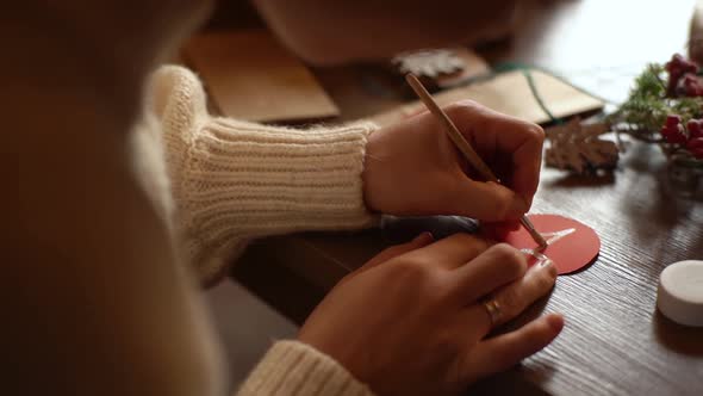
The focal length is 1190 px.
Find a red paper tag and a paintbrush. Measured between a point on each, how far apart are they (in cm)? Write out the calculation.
Red paper tag: at (560, 240), depth ≈ 69.7 cm
Paintbrush: at (466, 148), depth ≈ 67.9 cm
Gap in the image plane ≈ 7.8 cm
Depth gap = 69.7 - 67.9 = 1.8 cm
Straight-line distance = √(gap in the image plane² + depth gap²) = √(7.8² + 1.8²) = 8.0 cm
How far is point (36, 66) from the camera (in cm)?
43.7
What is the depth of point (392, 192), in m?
0.691
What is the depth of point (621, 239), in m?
0.701
